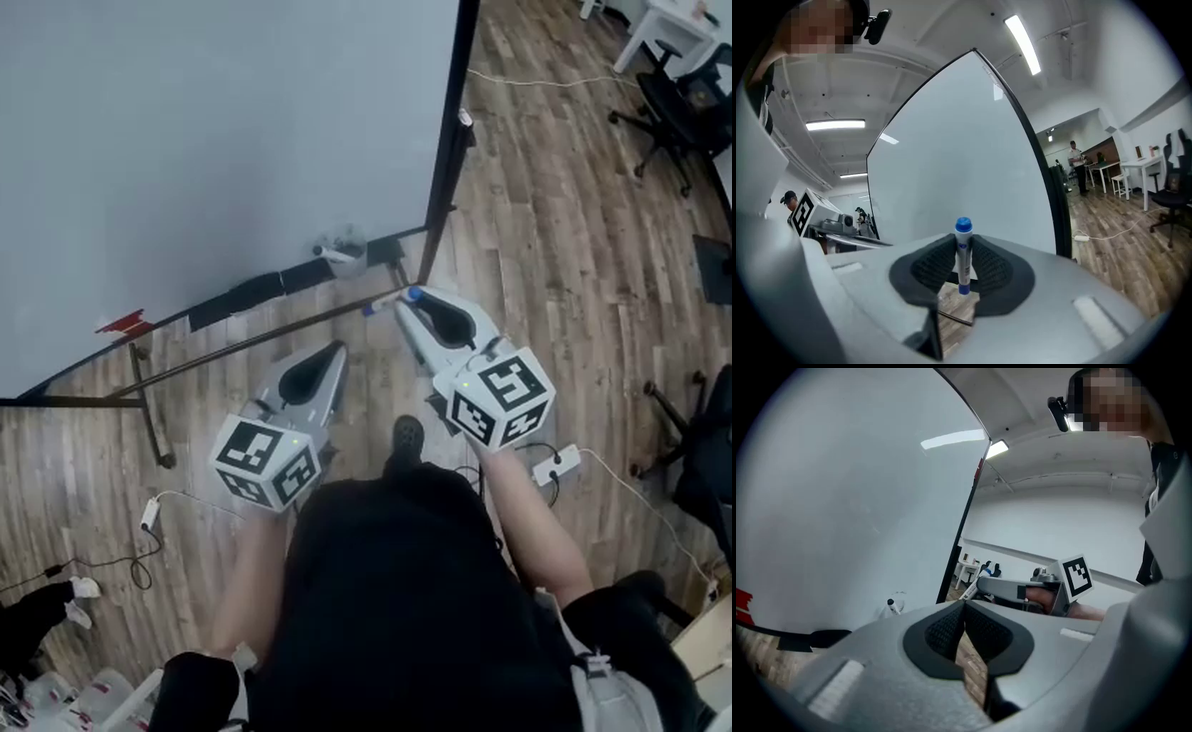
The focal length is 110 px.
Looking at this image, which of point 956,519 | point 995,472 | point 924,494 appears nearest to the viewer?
point 924,494

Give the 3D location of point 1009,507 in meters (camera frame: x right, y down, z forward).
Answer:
(1.285, -1.175, 2.780)

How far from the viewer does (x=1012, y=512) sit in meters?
2.670

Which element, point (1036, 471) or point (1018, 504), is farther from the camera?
point (1018, 504)

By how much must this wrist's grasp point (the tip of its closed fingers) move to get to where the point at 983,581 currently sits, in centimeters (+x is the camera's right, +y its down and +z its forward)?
(2.5, 0.0, 6.2)

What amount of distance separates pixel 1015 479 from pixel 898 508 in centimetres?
297.6

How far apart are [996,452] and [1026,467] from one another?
1.027 metres

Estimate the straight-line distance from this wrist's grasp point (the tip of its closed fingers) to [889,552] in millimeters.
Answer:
233

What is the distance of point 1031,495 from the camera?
7.628 feet

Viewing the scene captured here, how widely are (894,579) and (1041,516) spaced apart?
2.806 m

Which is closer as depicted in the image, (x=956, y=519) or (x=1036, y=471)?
(x=956, y=519)

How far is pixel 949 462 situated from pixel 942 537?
0.835 ft

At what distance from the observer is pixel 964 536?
3.996 meters

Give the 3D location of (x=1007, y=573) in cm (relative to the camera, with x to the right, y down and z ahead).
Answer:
(109.1, 62.2, 250.1)

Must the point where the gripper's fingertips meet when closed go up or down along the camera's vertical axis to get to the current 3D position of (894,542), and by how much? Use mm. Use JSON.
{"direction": "up", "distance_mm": 70}

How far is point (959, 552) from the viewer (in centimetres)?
43.3

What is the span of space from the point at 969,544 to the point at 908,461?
11.788 ft

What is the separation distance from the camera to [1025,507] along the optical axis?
94.95 inches

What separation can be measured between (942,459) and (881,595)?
0.434 m

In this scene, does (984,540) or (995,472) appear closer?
(995,472)

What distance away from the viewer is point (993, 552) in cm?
297.5

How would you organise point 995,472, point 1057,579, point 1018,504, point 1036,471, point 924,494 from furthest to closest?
point 1018,504, point 995,472, point 1036,471, point 924,494, point 1057,579

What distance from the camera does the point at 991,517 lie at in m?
3.192

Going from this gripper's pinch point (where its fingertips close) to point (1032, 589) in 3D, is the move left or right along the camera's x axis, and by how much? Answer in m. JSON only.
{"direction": "right", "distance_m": 0.092}

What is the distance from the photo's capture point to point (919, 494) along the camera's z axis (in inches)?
10.21

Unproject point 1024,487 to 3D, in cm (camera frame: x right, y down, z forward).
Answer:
(162.5, -163.6, 243.4)

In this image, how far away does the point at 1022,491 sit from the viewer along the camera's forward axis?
8.288 ft
